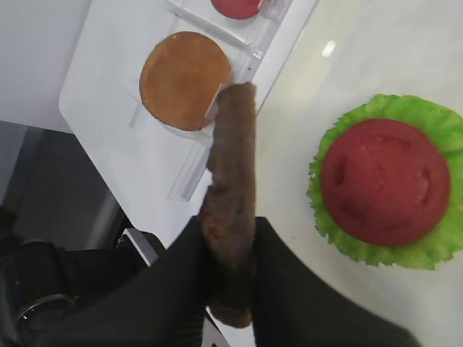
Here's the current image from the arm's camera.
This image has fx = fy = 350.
Input: teleop here, will the patty near (233, 166) fit between the pads at 4cm open? Write 1 for yes and 0 for no.
Output: 1
Input: What is the real-world size of the patty near (233, 166) at its longest?
Output: 7.5cm
Input: From this vantage point, how far off is the patty near (233, 166)?
Output: 10.2cm
